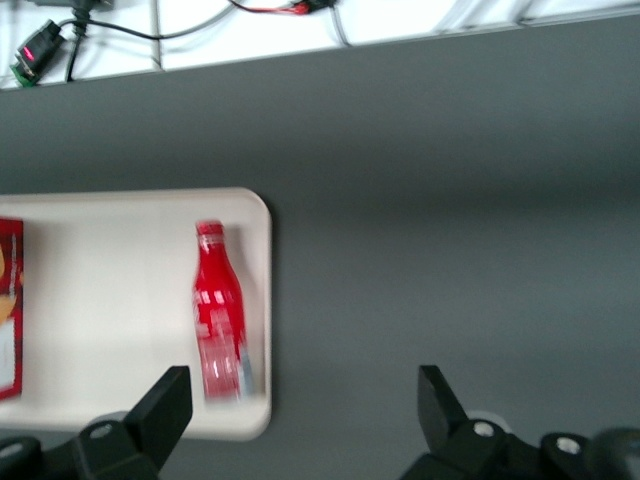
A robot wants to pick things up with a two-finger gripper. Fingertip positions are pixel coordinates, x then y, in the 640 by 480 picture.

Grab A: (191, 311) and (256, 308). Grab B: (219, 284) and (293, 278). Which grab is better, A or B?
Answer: A

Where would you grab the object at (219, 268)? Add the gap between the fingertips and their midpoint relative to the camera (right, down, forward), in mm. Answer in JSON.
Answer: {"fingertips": [[186, 315], [262, 316]], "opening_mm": 88, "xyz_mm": [-111, 83, 424]}

